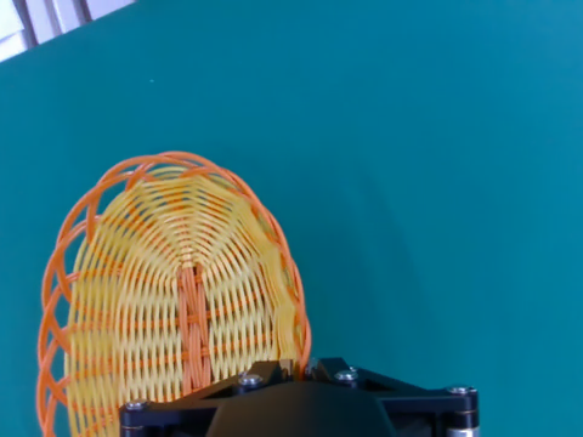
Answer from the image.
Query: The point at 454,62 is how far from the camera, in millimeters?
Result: Somewhere near 349 mm.
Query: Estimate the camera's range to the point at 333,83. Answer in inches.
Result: The depth is 13.9 in.
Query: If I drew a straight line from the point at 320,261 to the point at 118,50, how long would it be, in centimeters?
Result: It's about 19.5 cm.
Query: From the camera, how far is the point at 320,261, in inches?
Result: It's about 13.3 in away.
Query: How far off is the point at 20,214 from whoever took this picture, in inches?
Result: Somewhere near 14.2 in.
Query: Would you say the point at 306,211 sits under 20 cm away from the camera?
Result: No
